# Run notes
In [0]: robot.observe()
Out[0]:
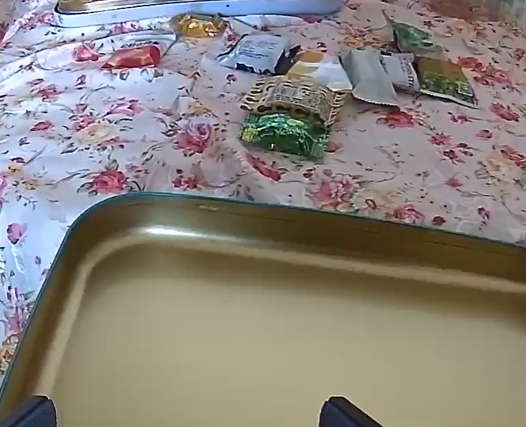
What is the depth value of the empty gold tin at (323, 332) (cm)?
25.5 cm.
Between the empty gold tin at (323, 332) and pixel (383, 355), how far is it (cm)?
3.3 cm.
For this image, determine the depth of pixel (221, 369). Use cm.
23.2 cm.
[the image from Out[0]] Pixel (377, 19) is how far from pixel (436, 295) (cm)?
35.5 cm.
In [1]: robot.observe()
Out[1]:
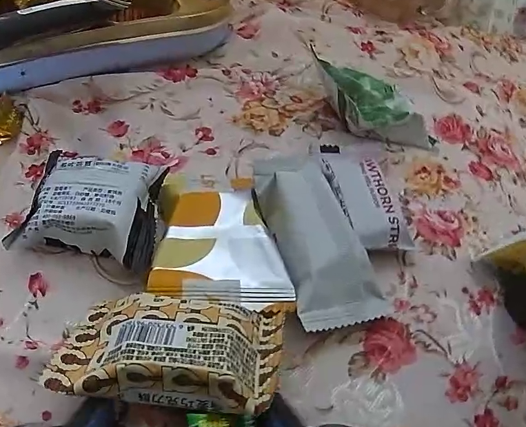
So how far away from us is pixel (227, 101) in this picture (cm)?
27.6 cm.
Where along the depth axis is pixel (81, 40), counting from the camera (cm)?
24.4 cm.
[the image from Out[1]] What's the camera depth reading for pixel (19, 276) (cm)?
18.2 cm.
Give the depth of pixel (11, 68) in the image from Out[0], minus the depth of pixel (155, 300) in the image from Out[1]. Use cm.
24.7 cm.
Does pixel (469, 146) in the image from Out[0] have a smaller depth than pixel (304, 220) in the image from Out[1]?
No.
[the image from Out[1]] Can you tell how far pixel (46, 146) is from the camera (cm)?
23.3 cm.
